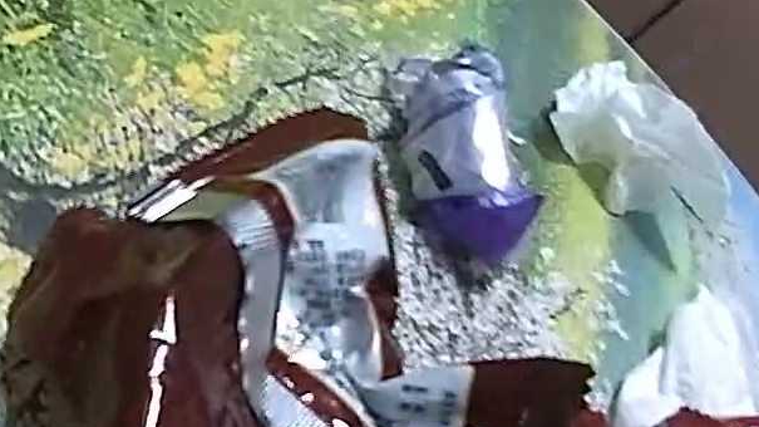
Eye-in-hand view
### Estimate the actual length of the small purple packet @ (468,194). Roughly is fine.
60 mm

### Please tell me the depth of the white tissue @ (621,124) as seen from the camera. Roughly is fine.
273 mm

